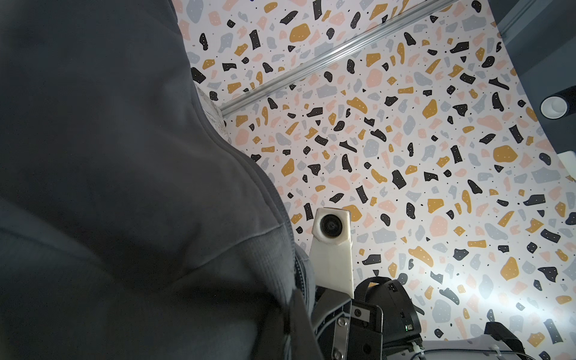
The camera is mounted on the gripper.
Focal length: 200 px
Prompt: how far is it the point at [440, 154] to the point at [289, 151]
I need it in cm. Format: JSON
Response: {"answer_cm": 49.2}

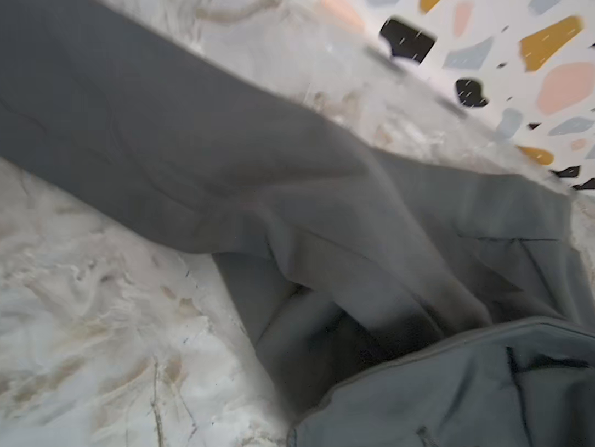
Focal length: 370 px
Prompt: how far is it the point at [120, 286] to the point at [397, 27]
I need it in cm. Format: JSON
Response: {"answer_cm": 34.4}

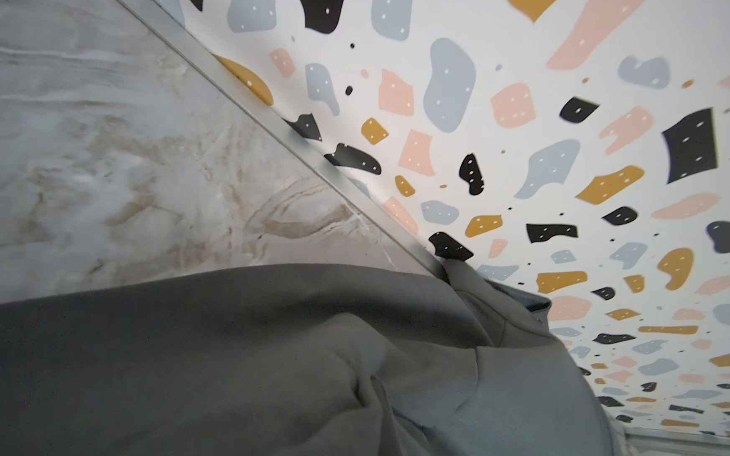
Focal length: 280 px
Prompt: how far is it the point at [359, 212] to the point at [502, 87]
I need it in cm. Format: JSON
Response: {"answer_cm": 13.7}

